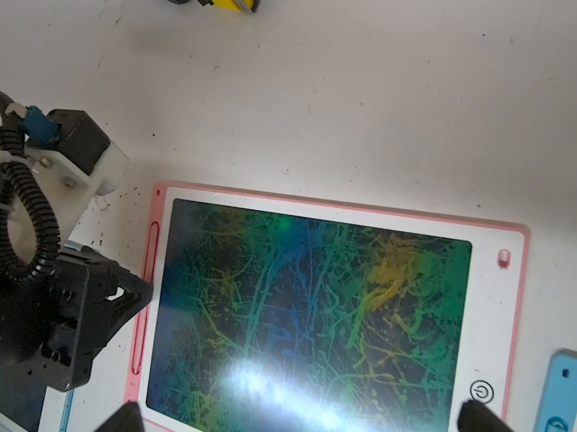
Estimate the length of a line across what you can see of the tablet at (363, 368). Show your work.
Physical size: about 27.8 cm
Edges: (135, 338), (506, 387)
Apparent size = sqrt((506 - 135)^2 + (387 - 338)^2) = 374 px
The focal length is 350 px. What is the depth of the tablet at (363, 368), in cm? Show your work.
Distance from the camera = focal length * physical size / apparent size = 350 * 27.8 / 374 = 26.0 cm
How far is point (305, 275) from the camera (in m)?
0.253
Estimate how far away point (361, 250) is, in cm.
24.1
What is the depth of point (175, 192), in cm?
29.6
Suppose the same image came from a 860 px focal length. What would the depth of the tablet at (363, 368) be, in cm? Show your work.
Distance from the camera = focal length * physical size / apparent size = 860 * 27.8 / 374 = 63.9 cm
